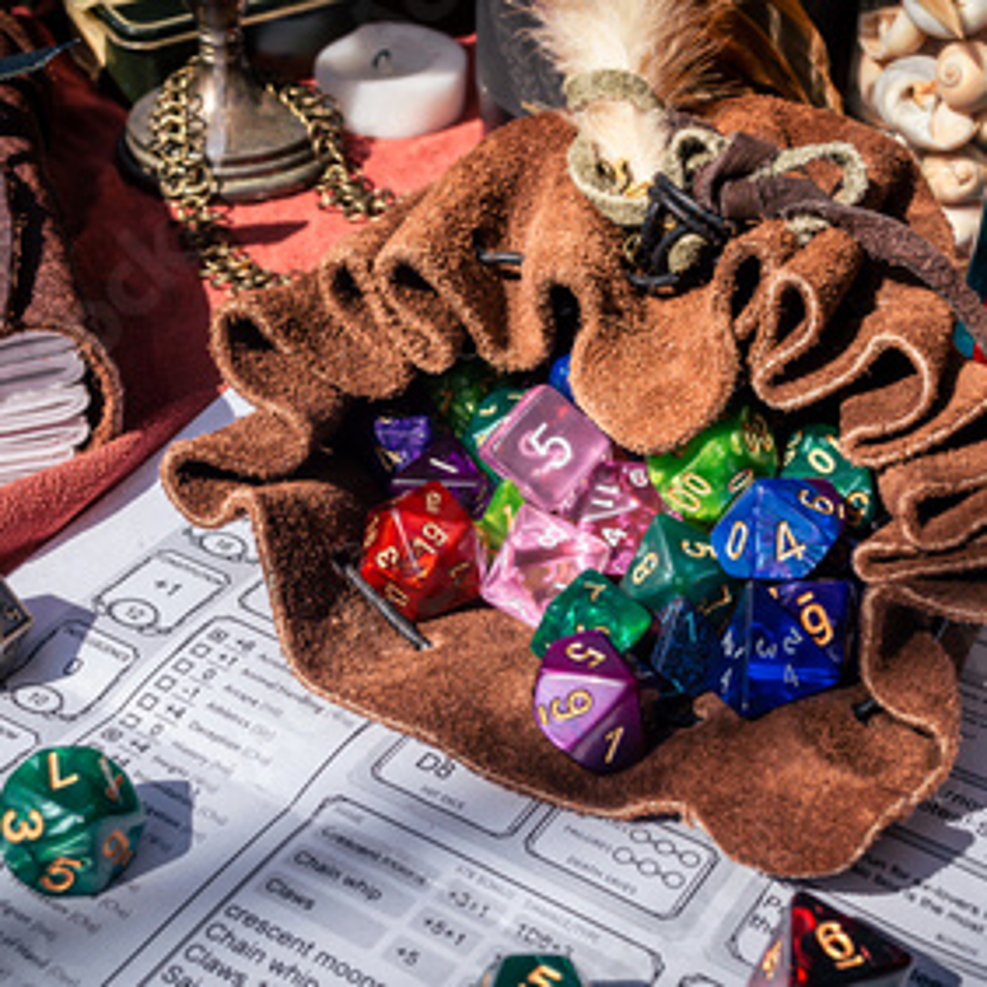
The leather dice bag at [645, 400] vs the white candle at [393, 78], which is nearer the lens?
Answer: leather dice bag
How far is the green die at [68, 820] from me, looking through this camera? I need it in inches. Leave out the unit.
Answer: 9.4
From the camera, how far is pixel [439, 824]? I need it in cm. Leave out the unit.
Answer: 25.3
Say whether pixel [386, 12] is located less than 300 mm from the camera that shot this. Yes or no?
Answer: No
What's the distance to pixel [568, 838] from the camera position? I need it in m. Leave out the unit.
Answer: 0.250
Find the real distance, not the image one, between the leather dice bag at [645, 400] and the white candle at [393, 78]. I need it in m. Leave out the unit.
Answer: 0.186
